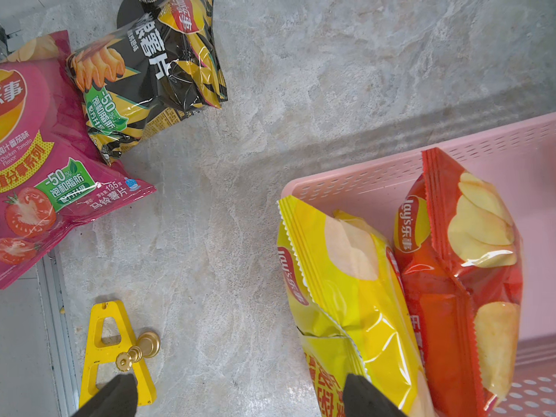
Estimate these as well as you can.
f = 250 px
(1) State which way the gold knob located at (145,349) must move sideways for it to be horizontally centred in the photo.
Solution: right
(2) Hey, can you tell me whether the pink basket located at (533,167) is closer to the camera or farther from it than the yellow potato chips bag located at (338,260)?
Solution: farther
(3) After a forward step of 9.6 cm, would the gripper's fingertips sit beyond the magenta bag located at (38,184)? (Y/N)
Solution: N.
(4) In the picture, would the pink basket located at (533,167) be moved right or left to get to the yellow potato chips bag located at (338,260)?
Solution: left
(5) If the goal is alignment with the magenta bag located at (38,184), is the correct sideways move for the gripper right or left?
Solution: left
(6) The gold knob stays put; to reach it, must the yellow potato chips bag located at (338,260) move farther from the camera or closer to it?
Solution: farther
